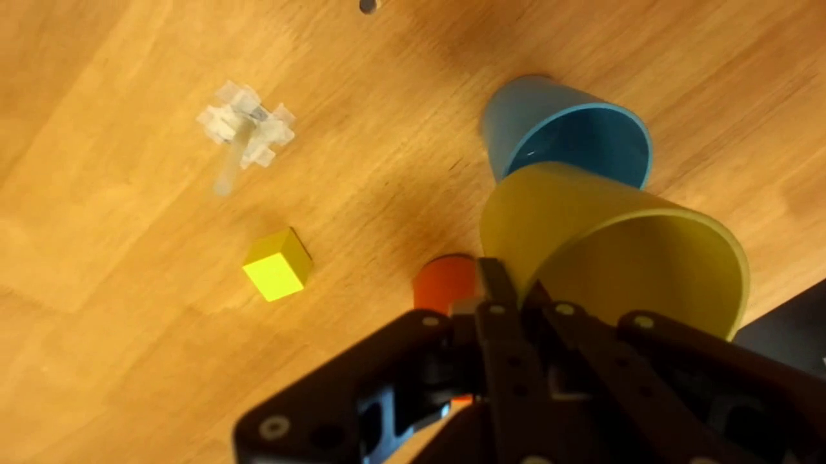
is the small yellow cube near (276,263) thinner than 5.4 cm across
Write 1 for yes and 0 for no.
1
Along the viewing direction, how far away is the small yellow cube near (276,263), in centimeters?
30.8 cm
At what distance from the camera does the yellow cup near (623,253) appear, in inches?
7.8 in
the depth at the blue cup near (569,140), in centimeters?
29.2 cm
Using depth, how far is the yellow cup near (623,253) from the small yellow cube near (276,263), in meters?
0.209 m
